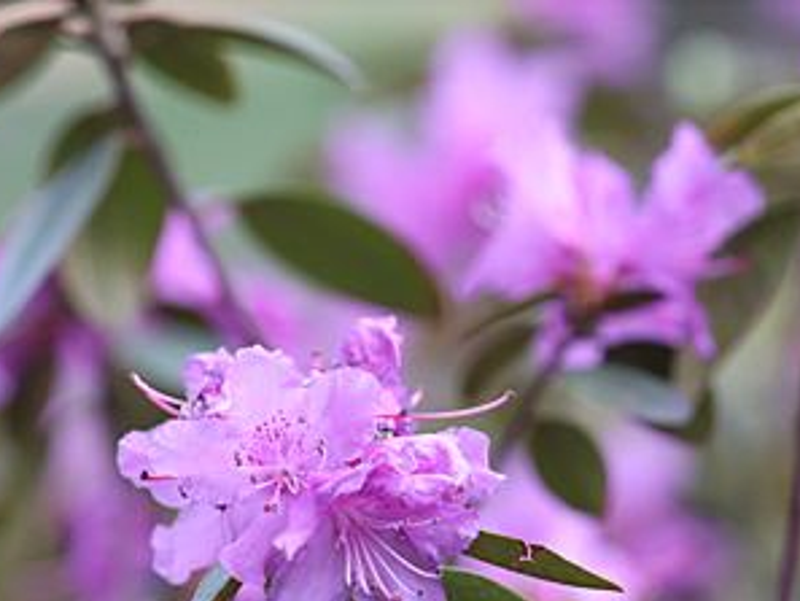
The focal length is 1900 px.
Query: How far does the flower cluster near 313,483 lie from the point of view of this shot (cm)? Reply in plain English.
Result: The distance from the camera to the flower cluster near 313,483 is 32.5 cm.
